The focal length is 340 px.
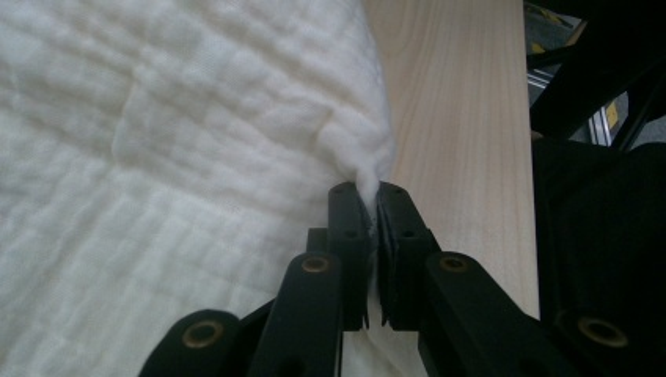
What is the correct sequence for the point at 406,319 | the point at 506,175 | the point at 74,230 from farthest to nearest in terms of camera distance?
the point at 506,175, the point at 74,230, the point at 406,319

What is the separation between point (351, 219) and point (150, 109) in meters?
0.068

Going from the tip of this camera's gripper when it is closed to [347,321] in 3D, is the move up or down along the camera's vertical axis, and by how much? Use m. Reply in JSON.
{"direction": "down", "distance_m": 0.022}

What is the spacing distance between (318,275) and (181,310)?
0.049m

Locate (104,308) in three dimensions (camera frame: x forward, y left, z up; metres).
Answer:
(0.094, 0.063, -0.033)

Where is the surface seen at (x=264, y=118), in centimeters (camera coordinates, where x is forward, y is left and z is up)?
(11.1, 2.2, 2.3)

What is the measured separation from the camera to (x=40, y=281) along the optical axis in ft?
0.303

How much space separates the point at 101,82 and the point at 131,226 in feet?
0.143

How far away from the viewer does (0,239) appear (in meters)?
0.095

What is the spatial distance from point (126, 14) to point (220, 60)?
3.3cm

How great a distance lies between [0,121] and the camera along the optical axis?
0.292 ft

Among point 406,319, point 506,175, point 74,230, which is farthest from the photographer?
point 506,175

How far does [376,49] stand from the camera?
0.500 ft

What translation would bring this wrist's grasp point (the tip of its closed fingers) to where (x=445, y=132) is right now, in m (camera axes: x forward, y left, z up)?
(0.033, -0.039, 0.032)

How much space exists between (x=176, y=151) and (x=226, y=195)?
0.79 inches

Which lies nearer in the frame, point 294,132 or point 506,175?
point 294,132

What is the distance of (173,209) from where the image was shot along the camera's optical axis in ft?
0.299

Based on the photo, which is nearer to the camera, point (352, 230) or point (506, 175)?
point (352, 230)

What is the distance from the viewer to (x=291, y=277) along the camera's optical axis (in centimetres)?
6.6

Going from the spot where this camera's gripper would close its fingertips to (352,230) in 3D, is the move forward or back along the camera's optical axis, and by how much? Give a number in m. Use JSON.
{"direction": "back", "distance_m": 0.035}

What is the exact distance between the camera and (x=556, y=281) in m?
0.182

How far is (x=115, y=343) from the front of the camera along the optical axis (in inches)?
3.56

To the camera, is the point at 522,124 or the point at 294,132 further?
the point at 522,124

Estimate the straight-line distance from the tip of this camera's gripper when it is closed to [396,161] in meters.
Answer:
0.032

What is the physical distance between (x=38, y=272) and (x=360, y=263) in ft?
0.294

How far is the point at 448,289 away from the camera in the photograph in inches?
2.45

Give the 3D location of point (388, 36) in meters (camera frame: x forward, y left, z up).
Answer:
(0.162, -0.027, 0.073)
